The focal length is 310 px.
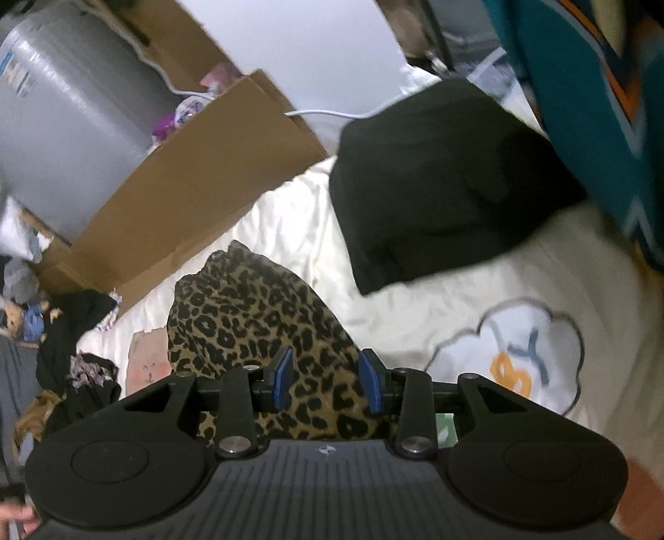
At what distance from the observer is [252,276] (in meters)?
0.390

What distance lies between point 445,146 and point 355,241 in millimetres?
156

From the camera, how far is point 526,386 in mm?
200

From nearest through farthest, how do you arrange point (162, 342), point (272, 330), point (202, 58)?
point (272, 330), point (162, 342), point (202, 58)

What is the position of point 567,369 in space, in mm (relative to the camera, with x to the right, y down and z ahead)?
(193, 72, 185)

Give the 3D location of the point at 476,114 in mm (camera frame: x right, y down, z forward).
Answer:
(186, -209, 314)

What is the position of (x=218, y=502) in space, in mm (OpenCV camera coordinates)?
(-17, 35, 37)

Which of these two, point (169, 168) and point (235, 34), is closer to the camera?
point (235, 34)

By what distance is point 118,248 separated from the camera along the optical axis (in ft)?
2.345

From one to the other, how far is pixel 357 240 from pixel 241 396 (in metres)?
0.284

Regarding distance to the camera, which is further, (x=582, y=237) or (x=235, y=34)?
(x=235, y=34)

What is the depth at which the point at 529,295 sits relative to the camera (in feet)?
0.754

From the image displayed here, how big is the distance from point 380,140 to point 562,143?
240mm

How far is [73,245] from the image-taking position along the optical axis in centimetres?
67.7

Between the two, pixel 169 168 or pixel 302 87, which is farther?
pixel 169 168

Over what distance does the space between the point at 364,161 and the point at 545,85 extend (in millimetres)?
248

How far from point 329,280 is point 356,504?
328 millimetres

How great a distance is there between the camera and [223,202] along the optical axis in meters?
0.605

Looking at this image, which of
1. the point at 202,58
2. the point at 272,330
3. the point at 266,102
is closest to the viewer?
the point at 272,330

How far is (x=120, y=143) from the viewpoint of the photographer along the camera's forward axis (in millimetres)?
539

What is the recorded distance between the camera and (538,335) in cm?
21.1

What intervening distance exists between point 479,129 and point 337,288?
25.7 cm

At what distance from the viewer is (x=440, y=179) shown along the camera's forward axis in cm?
29.9
